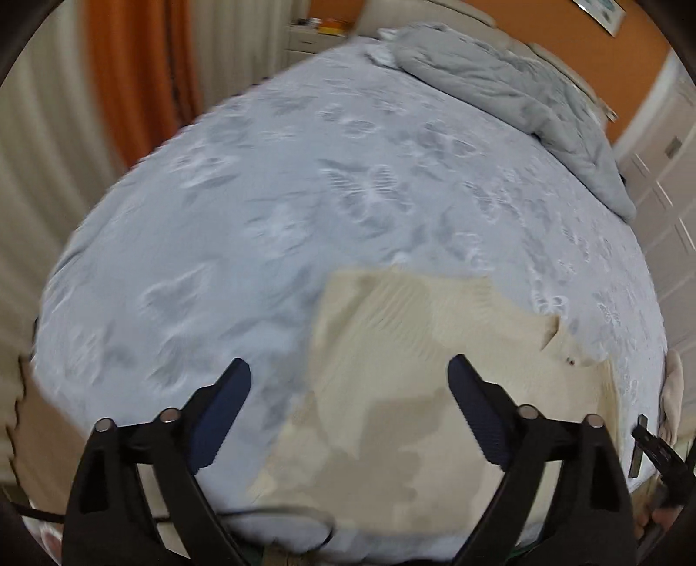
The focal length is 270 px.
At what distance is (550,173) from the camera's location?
2.047 feet

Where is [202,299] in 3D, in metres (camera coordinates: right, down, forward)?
(-0.145, 0.016, 0.241)

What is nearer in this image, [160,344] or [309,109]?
[160,344]

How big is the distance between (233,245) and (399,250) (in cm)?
19.3

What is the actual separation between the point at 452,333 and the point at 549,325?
7.34 inches

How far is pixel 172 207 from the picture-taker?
0.28 meters

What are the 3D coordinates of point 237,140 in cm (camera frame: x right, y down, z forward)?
(-17.7, -23.2, 36.5)

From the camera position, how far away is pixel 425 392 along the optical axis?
24.4cm

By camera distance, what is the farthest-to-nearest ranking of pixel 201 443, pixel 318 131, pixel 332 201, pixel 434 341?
pixel 318 131 > pixel 332 201 > pixel 434 341 > pixel 201 443

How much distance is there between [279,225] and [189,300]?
13.2 cm

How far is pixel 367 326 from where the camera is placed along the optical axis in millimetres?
265

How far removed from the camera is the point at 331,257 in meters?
0.29

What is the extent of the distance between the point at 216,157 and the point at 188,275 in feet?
0.67

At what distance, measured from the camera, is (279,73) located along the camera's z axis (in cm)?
54.6

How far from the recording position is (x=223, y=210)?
0.968 ft

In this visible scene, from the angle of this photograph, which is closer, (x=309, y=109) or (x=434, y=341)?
(x=434, y=341)

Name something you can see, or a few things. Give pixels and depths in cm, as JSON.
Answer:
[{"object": "pale blue bedspread", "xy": [261, 196], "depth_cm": 31.6}, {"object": "cream knitted garment", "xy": [418, 375], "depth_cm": 25.1}, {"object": "crumpled grey duvet", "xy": [513, 96], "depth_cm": 73.4}]

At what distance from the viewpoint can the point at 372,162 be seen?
0.39m
